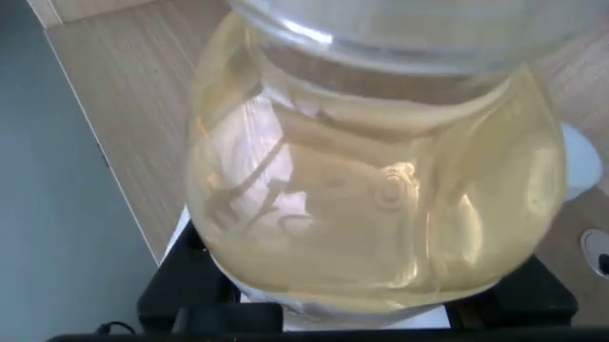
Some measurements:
Between the point at (60,103) and the point at (601,201), the one lying at greater depth is the point at (60,103).
The distance from the point at (70,181) to the point at (60,103) is 36.0 cm.
Of the pair the point at (85,226) and the point at (110,141), the one farther out is the point at (85,226).
From the viewpoint of this photo, the point at (132,93) is 35.2 cm away.
